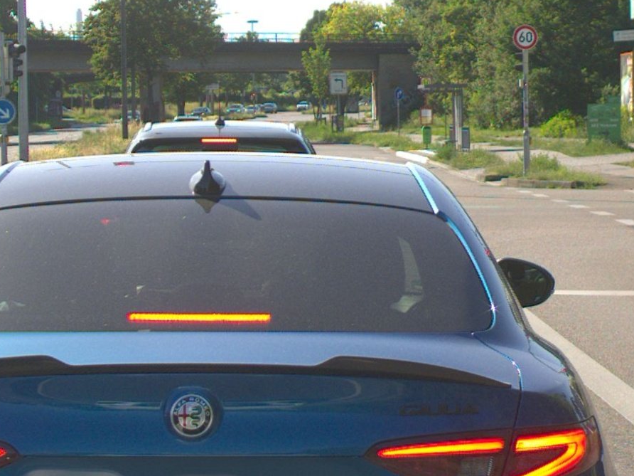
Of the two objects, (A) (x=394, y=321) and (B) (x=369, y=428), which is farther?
(A) (x=394, y=321)

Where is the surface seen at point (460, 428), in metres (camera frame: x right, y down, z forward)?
(0.27, 0.36, 4.67)

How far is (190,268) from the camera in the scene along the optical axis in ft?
15.5

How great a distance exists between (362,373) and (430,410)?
0.67 feet

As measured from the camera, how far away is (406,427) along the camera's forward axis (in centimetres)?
462

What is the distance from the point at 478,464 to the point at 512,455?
0.39 feet

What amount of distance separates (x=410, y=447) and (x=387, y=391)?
0.12 m

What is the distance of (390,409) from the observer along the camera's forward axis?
4583mm

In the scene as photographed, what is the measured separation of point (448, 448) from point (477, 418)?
0.08m

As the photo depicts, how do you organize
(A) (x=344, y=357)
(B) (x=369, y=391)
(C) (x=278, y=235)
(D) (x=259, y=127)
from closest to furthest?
1. (B) (x=369, y=391)
2. (A) (x=344, y=357)
3. (C) (x=278, y=235)
4. (D) (x=259, y=127)

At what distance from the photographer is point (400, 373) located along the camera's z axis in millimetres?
4794

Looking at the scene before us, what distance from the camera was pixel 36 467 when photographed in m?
4.57

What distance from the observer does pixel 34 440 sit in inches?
181

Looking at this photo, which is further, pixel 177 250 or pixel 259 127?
pixel 259 127

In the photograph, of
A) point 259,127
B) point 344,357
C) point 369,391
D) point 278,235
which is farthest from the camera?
point 259,127

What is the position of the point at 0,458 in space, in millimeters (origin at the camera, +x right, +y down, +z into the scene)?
(-598, 412, 4608)

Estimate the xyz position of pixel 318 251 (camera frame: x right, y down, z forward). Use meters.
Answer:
(0.00, 0.03, 5.23)

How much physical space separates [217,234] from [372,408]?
1.71 ft

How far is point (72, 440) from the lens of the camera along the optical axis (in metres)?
4.60

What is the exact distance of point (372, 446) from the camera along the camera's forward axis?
4.61 m

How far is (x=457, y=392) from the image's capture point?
15.6ft

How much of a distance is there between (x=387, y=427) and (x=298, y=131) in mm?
11244

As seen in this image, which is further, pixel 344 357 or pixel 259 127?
pixel 259 127
